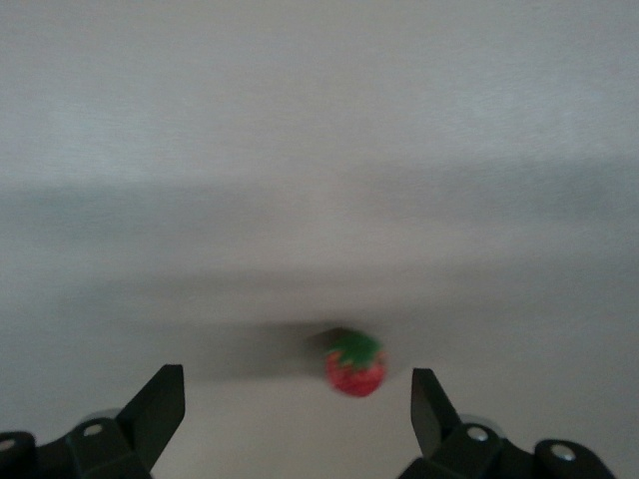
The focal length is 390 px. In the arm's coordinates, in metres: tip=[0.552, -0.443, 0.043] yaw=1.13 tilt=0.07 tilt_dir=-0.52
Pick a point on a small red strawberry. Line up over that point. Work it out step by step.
Small red strawberry: at (355, 359)
Spot straight below the gripper: (304, 343)
Gap right in the image ≈ 0.026 m
Gap up in the image ≈ 0.001 m
Image right, in the arm's axes = (cos(yaw), sin(yaw)) = (cos(1.13), sin(1.13)) = (0.427, 0.904)
Image up, in the arm's axes = (-sin(yaw), cos(yaw)) = (-0.904, 0.427)
Move = gap right * image right + gap up * image up = 0.026 * (0.427, 0.904) + 0.001 * (-0.904, 0.427) = (0.010, 0.024) m
New position = tip + move = (0.552, -0.443) + (0.010, 0.024) = (0.562, -0.419) m
Length of the move = sqrt(0.010^2 + 0.024^2) = 0.026 m
Lined up to begin with (within 0.02 m)? 0.026 >= 0.02, so no
